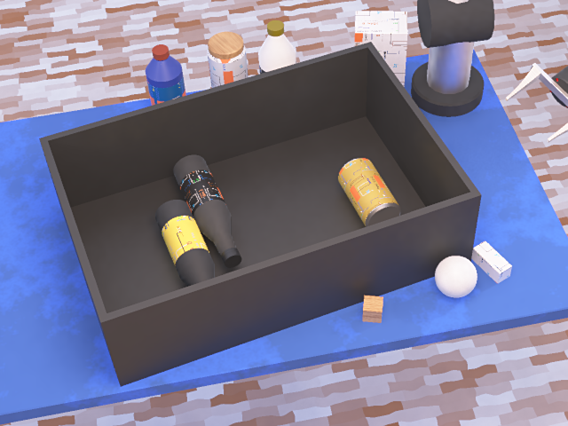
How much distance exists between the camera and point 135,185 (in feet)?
5.904

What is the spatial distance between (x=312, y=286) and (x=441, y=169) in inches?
11.47

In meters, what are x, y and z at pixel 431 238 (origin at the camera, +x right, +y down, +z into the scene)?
(0.230, 0.039, 1.566)

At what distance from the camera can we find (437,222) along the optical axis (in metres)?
1.542

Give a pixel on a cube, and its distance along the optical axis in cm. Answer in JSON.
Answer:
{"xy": [373, 309], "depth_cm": 157.4}

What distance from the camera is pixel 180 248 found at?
163.2 centimetres

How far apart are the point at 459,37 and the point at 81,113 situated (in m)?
0.730

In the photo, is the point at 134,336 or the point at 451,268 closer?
the point at 134,336

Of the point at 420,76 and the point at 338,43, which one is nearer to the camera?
the point at 420,76

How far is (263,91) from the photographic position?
175.4 centimetres

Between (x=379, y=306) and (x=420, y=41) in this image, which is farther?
(x=420, y=41)

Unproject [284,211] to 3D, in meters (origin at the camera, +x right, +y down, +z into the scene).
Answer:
(0.001, -0.002, 1.750)

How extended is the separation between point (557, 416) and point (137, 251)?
1.133m

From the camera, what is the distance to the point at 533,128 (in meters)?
2.919

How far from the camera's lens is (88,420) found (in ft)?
7.698

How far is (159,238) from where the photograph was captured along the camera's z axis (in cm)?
172.2

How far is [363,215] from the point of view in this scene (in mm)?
1682

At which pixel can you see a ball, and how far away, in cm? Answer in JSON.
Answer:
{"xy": [455, 276], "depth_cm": 157.1}

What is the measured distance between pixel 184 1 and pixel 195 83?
16.63 inches
